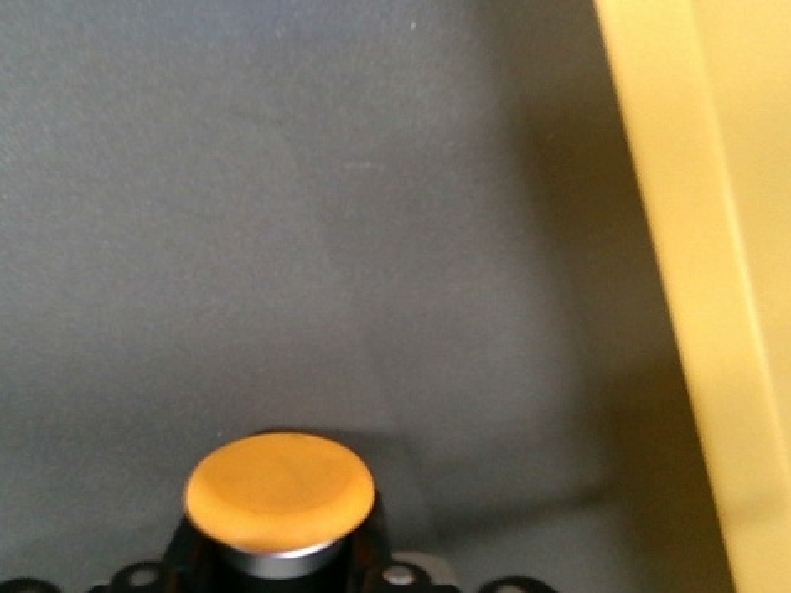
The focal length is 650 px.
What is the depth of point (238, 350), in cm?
15.0
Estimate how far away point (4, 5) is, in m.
0.135
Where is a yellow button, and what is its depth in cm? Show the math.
Position in the image: (272, 493)
Edges: (185, 492), (374, 492)
Size in the image = 374 − 185 = 189 px
Real size ≈ 3.9 cm
Distance = focal length × real size / size in the image = 650 × 3.9 / 189 = 13.4 cm
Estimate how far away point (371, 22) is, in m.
0.136
